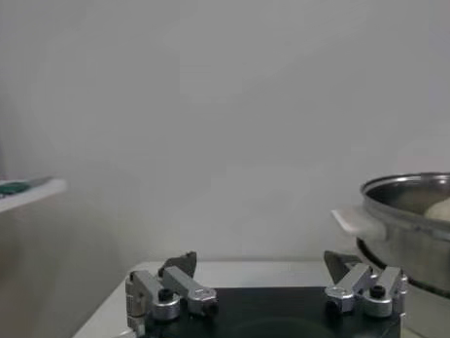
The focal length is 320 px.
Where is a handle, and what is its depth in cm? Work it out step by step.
Position in the image: (362, 227)
Edges: (342, 230), (376, 219)
Size in the image = √((376 - 342)² + (230 - 219)²) = 36 px
Actual size ≈ 4.1 cm
Depth = focal length · actual size / size in the image = 320 · 4.1 / 36 = 36.4 cm
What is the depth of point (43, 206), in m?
0.75
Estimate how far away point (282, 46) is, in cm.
64.3
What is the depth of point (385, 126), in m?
0.66
